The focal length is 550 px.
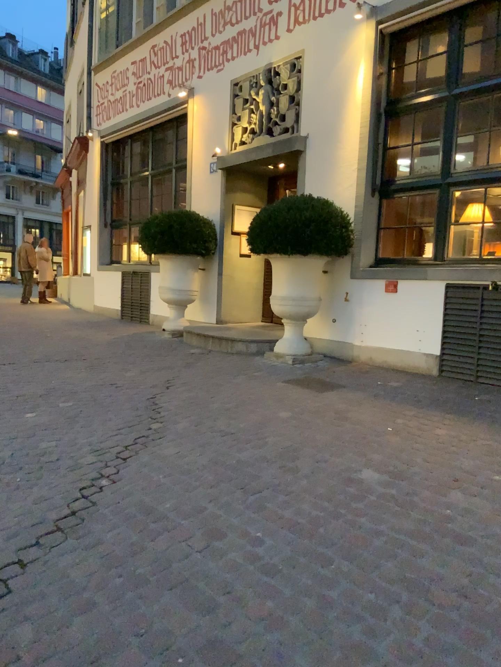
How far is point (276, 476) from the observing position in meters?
2.92

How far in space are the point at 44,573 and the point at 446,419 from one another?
8.86ft

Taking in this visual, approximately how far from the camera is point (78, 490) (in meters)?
2.83

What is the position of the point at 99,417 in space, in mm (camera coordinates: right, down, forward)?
(-1080, 652, 3980)

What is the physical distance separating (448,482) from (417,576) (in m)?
0.87

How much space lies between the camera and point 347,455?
10.4ft

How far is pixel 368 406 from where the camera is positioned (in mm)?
4109

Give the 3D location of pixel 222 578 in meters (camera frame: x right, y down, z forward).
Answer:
(-0.10, 0.94, 2.06)

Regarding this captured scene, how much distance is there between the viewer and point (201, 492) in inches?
109

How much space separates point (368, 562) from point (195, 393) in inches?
102

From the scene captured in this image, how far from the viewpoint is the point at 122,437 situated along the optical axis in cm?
357

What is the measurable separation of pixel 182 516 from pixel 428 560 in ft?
3.52

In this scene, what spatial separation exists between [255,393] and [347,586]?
2588 millimetres

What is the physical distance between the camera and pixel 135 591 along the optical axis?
6.59 feet

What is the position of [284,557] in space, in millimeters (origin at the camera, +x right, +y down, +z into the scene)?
(137, 909, 2174)

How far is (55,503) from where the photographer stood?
2.69m

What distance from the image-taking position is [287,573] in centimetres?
207
